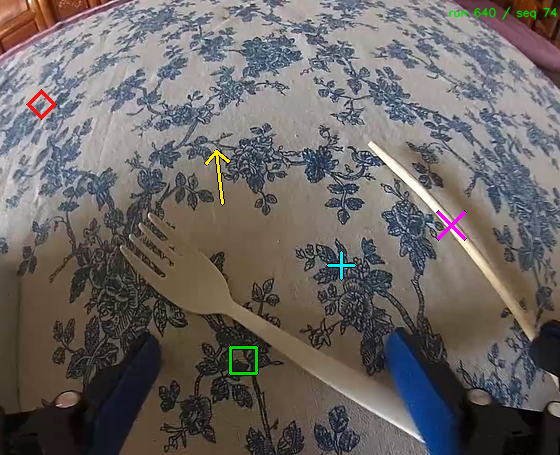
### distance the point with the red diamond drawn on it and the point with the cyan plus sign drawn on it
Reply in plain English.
The real-world distance between the point with the red diamond drawn on it and the point with the cyan plus sign drawn on it is approximately 29.6 cm.

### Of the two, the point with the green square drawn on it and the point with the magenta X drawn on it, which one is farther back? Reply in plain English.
Comparing the point with the magenta X drawn on it and the point with the green square drawn on it, the more distant object is the point with the magenta X drawn on it.

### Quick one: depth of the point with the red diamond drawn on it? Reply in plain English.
From the look of it, the point with the red diamond drawn on it is 21.5 cm from the camera.

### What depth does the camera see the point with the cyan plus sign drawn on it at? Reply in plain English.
The depth of the point with the cyan plus sign drawn on it is 13.3 cm.

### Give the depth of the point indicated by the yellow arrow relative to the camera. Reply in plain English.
The estimated depth of the point indicated by the yellow arrow from the camera is 16.5 cm.

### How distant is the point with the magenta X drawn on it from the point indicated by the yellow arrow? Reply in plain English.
The distance of the point indicated by the yellow arrow from the point with the magenta X drawn on it is about 13.0 cm.

